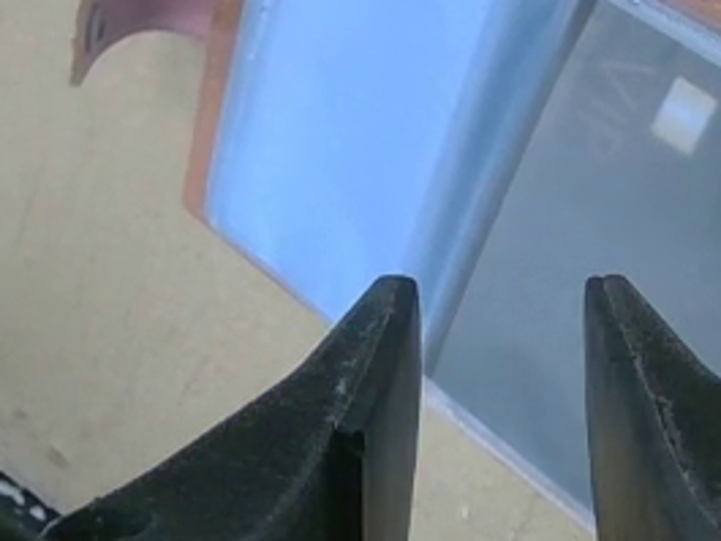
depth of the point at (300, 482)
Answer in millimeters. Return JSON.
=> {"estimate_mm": 85}
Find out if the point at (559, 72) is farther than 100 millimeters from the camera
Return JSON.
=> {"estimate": true}
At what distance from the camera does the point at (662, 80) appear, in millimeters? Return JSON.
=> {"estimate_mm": 193}
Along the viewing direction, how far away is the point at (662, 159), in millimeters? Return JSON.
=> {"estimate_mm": 196}
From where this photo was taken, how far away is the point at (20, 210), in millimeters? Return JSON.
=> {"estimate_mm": 340}
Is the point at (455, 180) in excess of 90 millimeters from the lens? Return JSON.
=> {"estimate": true}
